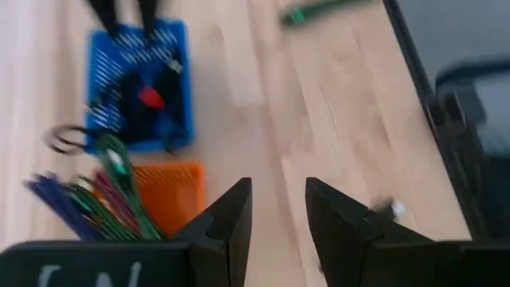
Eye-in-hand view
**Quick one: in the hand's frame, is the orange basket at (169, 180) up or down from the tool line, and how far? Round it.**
Down: 8 cm.

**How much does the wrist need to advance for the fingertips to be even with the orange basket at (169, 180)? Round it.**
16 cm.

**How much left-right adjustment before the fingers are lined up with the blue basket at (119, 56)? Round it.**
Left: 19 cm.

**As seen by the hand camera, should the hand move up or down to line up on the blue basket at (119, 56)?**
Up.

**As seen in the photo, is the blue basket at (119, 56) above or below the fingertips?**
Above.

